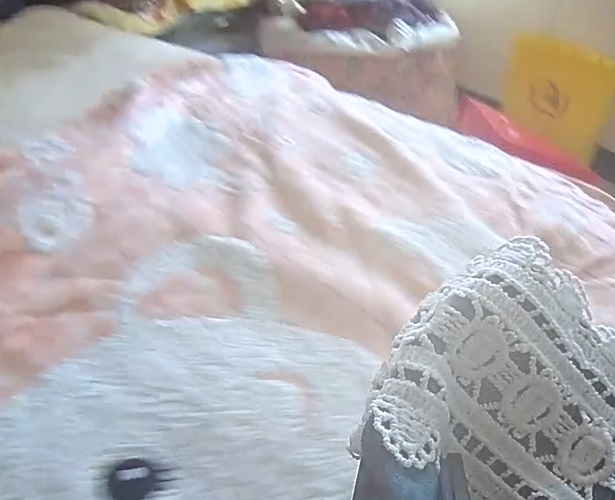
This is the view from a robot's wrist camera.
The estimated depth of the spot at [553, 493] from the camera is 9.6 centimeters.
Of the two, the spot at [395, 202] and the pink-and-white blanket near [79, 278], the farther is the spot at [395, 202].
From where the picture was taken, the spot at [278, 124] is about 48.8 centimeters away.
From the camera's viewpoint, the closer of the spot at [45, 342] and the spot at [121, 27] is the spot at [45, 342].
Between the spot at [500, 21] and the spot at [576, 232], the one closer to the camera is the spot at [576, 232].
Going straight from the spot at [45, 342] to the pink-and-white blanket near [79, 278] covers 5.5 centimeters.
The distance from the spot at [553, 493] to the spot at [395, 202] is 28.6 centimeters.
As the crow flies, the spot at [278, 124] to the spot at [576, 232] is 27.7 centimeters.
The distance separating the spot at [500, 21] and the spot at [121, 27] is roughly 109.3 centimeters.
